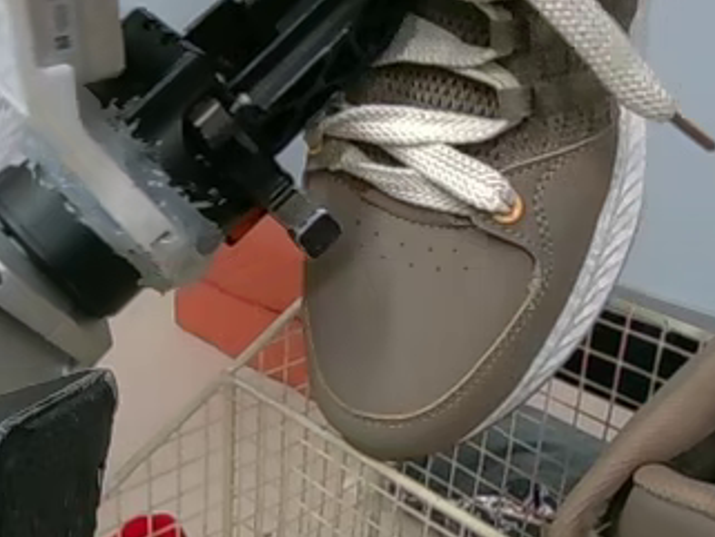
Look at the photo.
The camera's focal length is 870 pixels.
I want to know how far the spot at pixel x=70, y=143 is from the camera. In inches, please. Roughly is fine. 7 inches from the camera.
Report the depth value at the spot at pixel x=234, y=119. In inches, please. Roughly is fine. Roughly 8 inches.
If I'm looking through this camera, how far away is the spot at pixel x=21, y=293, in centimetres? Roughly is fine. I'd say 20 centimetres.
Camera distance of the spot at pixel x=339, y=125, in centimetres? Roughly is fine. Looks like 21 centimetres.
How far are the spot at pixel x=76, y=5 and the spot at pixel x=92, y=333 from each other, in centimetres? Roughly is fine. I'd say 8 centimetres.
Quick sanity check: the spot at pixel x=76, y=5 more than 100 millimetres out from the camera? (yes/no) yes
